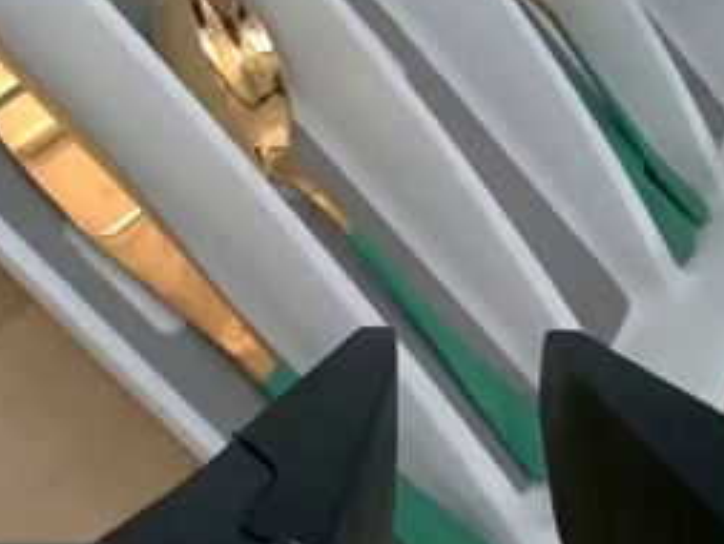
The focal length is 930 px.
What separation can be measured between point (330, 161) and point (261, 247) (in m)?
0.06

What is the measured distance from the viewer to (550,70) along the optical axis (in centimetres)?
31.6

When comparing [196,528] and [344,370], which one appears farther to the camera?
[344,370]

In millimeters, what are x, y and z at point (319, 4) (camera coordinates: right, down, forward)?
(-13, -78, 265)

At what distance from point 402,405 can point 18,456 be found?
0.11 meters

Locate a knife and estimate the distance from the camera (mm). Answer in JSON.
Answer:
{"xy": [50, 176], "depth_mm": 241}

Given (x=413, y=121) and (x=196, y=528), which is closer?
(x=196, y=528)

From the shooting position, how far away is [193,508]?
0.07 meters

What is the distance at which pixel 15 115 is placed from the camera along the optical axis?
23.7 centimetres

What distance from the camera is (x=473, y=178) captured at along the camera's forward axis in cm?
28.9

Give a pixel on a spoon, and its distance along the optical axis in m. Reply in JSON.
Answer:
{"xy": [238, 73], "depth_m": 0.258}

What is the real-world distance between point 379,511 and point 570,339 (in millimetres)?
28

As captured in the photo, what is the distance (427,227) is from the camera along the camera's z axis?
0.30 metres

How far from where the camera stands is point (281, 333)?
0.27m

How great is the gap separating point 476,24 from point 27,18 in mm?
151

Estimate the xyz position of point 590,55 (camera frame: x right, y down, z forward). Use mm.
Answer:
(92, -87, 370)

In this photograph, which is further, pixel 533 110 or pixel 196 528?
pixel 533 110

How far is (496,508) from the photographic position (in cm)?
28.9

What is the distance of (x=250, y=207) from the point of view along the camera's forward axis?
0.24m
